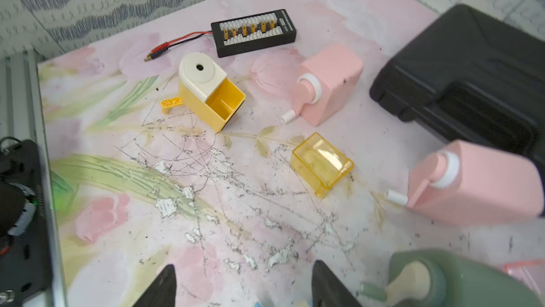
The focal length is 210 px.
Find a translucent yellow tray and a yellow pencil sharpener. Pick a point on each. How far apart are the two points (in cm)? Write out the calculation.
Translucent yellow tray: pixel (322, 163), depth: about 24.7 cm
Yellow pencil sharpener: pixel (210, 96), depth: about 25.8 cm
Difference across the image: about 15.2 cm
Depth difference = 25.8 - 24.7 = 1.1 cm
Straight-line distance = sqrt(difference across the image^2 + depth difference^2) = sqrt(15.2^2 + 1.1^2) = 15.2 cm
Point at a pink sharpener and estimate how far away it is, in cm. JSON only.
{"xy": [328, 83], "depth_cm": 24.0}
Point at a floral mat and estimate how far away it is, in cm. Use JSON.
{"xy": [111, 218], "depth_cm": 26.1}
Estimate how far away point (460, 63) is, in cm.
26.1
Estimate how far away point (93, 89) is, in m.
0.353
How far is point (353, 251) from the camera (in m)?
0.235
